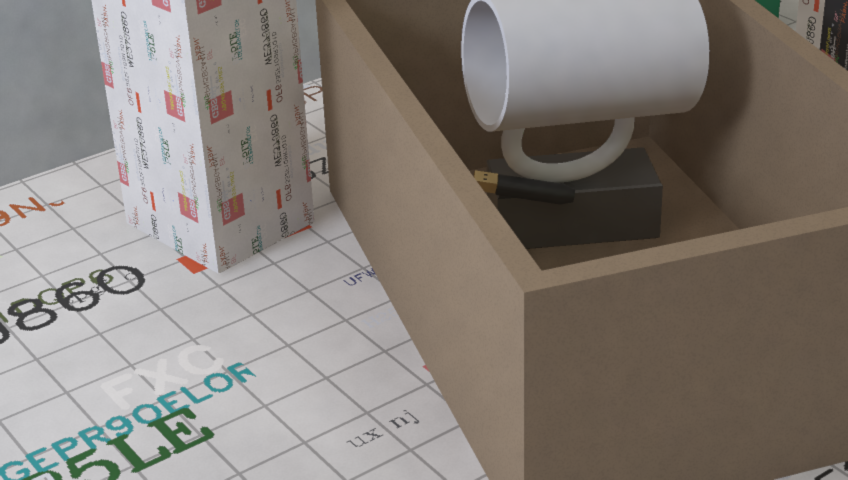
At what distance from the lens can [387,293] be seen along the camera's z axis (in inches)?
30.09

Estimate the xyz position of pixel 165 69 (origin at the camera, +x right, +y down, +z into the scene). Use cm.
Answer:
(-12.5, -8.2, 74.2)

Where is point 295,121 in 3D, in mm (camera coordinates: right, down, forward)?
(-66, -61, 789)

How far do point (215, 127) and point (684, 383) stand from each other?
277 millimetres

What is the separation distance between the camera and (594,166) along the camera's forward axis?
778mm

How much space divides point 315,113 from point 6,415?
12.38 inches

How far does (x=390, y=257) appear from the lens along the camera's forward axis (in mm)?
743

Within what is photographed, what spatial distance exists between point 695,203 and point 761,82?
0.098 metres

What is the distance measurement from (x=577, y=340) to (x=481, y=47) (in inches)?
9.36

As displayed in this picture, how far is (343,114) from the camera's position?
78.3 centimetres

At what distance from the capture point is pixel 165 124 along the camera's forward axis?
763mm

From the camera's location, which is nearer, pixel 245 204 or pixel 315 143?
pixel 245 204

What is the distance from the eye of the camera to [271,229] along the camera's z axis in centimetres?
80.4

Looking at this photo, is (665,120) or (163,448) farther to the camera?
(665,120)

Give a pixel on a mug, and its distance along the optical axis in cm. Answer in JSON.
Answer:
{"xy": [580, 70], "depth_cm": 71.5}

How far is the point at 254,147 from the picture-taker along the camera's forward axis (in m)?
0.774

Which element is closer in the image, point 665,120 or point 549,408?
point 549,408

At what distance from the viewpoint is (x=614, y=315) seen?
56.7 centimetres

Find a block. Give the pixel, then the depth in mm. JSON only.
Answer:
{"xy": [594, 207], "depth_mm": 782}
